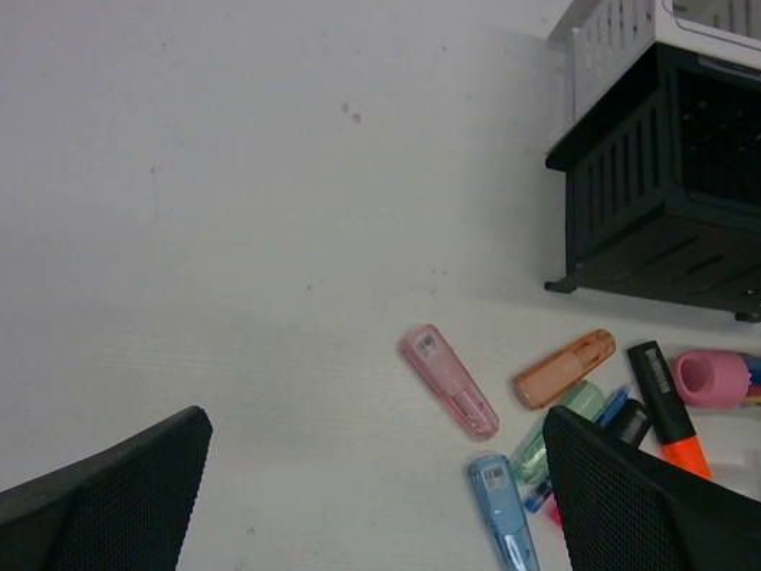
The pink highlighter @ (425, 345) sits 218 mm from the gripper's fingertips.
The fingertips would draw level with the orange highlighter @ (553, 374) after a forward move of 160 mm.
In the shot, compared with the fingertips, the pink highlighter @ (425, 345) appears higher.
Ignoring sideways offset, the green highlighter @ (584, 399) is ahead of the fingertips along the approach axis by 148 mm.
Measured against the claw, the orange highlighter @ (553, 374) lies right.
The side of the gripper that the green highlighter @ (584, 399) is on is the right.
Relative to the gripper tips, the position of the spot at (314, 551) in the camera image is lower.
